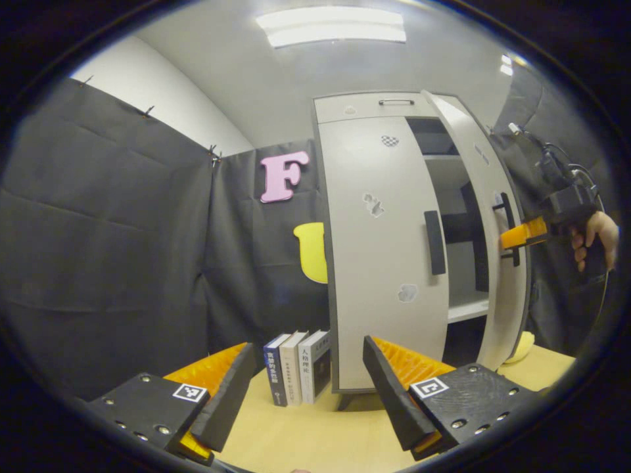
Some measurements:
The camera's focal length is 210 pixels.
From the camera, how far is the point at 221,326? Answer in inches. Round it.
about 38 inches
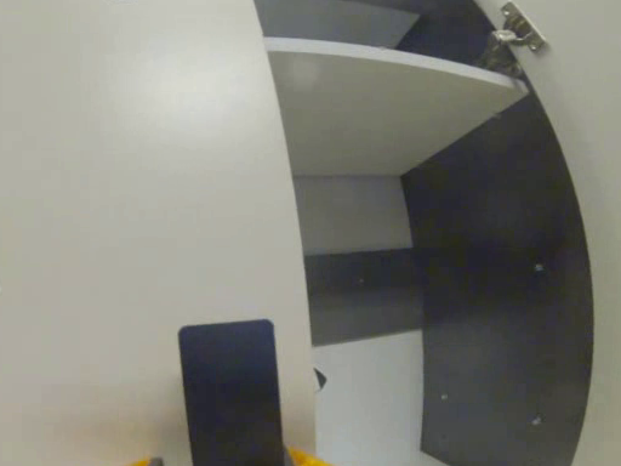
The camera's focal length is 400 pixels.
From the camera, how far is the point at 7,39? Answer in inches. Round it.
about 6 inches
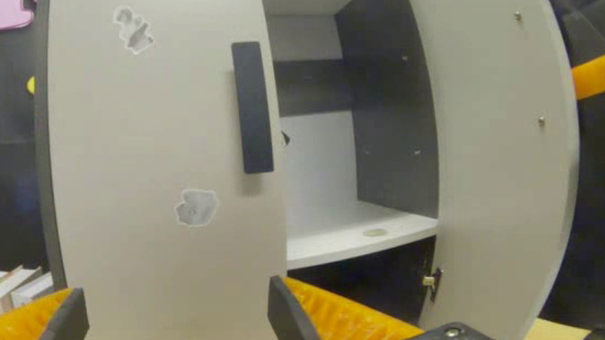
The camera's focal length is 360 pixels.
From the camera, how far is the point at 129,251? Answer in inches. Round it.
about 14 inches
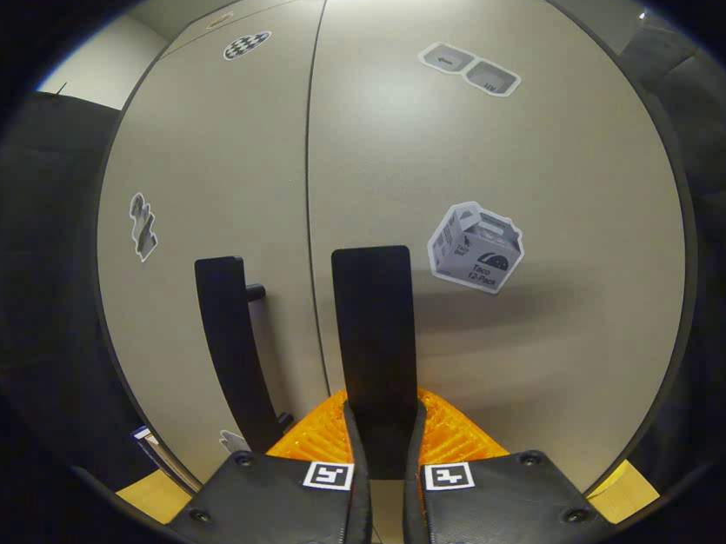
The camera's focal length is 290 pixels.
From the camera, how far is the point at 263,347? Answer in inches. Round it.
about 6 inches
